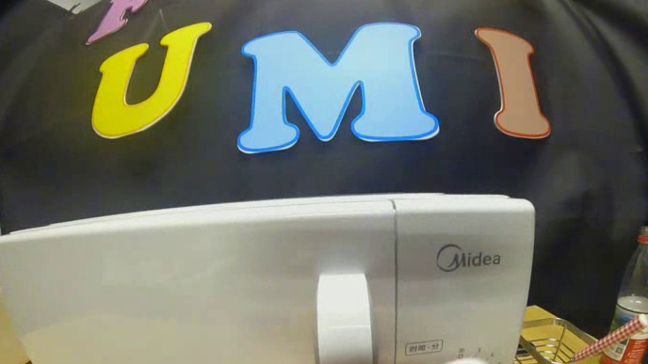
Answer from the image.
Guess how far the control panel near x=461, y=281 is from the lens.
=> about 4.7 in
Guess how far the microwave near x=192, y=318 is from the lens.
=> about 4.7 in
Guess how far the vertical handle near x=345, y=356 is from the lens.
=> about 3.5 in
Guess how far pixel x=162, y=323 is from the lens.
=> about 4.7 in
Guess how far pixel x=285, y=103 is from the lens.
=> about 19.8 in
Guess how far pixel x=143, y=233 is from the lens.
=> about 4.9 in
